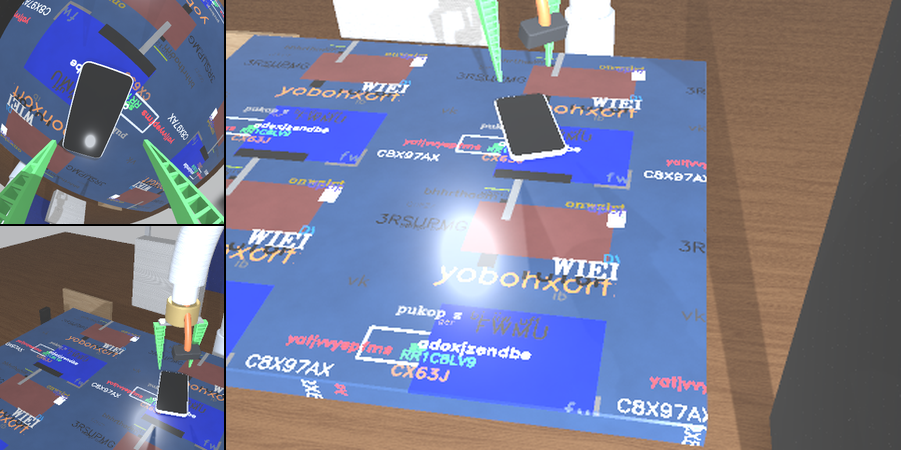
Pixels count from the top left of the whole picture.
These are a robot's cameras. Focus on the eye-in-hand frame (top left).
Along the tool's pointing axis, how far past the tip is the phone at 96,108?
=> 90 millimetres.
